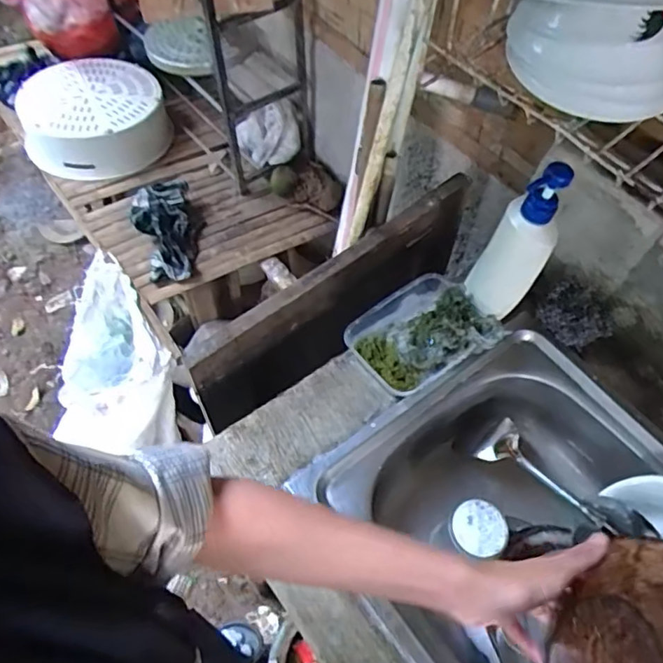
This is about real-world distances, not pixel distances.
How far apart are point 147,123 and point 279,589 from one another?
1.00 m

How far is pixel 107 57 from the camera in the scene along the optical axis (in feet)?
4.33

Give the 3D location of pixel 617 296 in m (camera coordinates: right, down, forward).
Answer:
(0.356, -0.044, 0.693)

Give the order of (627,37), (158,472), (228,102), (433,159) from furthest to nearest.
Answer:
(228,102), (433,159), (627,37), (158,472)

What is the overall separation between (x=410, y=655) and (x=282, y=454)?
0.24m

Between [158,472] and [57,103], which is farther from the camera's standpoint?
[57,103]

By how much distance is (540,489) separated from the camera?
73.3 cm

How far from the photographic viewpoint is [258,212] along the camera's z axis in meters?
1.17

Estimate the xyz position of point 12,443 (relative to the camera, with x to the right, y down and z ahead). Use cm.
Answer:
(-13.9, 4.9, 24.2)

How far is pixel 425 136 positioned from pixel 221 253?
1.443 ft

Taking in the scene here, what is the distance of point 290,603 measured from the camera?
0.55 meters

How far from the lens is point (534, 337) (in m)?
0.73

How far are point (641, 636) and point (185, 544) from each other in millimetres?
283

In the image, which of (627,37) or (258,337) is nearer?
(627,37)

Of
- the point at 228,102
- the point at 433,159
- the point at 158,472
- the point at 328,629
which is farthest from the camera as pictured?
the point at 228,102

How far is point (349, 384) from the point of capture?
0.70m

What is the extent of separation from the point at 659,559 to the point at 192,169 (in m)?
1.15

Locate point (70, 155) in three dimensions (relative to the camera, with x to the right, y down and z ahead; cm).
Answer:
(-55.7, -37.5, 117.4)

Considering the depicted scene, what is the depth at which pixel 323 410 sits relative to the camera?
26.59 inches

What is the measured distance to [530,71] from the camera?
54.4cm

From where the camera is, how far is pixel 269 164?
1.20 metres

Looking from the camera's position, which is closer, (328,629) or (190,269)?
(328,629)

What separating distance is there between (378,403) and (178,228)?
591 mm
